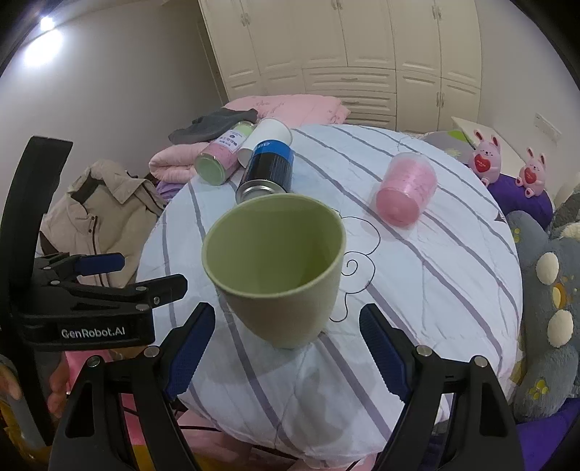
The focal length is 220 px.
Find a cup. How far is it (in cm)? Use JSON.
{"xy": [279, 268], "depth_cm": 17.0}
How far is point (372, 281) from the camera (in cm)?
19.6
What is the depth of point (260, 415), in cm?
13.7
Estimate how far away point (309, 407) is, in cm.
13.5
